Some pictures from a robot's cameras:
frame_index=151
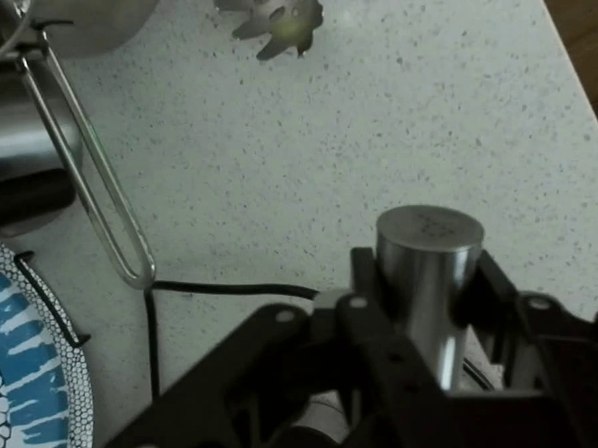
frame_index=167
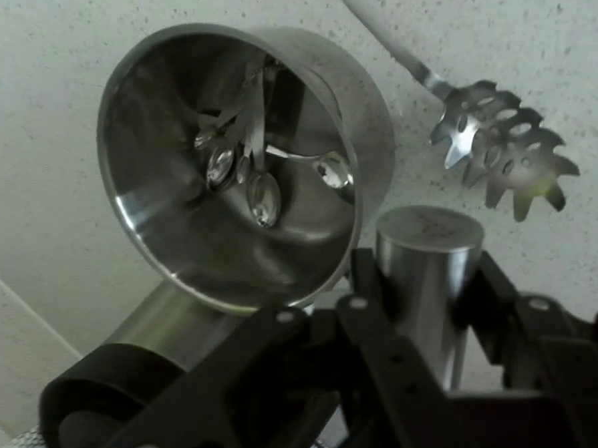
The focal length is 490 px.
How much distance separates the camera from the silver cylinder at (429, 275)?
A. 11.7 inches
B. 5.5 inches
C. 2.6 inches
B
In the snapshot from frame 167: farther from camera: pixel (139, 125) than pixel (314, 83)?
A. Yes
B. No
A
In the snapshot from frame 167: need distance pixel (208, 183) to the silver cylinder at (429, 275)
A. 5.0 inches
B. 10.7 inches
B
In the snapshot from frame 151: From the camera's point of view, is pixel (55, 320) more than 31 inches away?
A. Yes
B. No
B
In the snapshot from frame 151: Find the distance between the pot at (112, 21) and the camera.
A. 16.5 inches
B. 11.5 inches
B
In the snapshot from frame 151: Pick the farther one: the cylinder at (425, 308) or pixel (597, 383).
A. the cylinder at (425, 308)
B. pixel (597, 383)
A
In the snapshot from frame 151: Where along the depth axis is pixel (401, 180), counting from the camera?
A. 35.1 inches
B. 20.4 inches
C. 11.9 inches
C
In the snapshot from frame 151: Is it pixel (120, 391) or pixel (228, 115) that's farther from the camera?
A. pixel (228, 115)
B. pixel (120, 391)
B
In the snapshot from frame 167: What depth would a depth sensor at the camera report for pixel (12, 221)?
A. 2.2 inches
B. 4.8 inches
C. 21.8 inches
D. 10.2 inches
C
